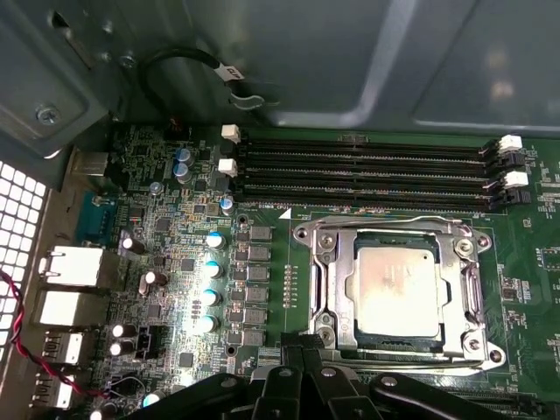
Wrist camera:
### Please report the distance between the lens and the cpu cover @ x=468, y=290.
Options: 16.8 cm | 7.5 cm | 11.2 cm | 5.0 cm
16.8 cm

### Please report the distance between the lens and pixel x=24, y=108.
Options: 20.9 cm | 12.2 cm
12.2 cm

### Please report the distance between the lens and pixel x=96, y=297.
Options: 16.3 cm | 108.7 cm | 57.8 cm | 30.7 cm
16.3 cm

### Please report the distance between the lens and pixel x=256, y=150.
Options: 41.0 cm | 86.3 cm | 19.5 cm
19.5 cm

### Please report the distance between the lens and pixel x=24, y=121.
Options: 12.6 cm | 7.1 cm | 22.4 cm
12.6 cm

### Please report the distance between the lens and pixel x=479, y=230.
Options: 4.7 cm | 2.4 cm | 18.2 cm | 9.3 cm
18.2 cm

